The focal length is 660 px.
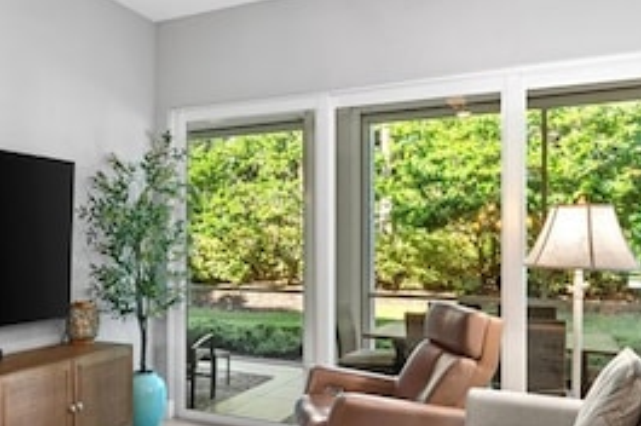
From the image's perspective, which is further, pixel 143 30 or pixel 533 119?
pixel 143 30

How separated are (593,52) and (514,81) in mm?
398

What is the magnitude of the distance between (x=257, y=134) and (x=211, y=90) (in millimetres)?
441

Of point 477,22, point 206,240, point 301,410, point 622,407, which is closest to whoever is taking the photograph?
point 622,407

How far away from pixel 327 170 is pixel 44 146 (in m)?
1.70

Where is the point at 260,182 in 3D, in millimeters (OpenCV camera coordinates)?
(-425, -195, 4407)

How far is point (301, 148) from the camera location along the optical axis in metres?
4.29

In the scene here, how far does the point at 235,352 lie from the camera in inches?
176

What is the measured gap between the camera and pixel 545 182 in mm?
3710

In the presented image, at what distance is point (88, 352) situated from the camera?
3.36m

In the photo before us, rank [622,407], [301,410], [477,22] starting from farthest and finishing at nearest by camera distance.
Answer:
[477,22] > [301,410] > [622,407]

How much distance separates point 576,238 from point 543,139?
26.7 inches

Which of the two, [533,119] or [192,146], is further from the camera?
[192,146]

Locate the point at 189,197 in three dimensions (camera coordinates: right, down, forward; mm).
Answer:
(-917, -102, 4478)

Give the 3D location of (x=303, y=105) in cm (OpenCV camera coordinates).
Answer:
(-13, -68, 424)

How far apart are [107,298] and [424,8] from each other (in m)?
2.53

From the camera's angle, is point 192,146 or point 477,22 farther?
point 192,146

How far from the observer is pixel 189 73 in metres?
4.52

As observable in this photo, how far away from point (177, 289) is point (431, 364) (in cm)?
183

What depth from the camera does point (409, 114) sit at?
4038mm

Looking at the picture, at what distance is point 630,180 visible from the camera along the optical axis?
357cm

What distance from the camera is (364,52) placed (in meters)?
4.07

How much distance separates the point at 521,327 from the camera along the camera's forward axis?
372 cm
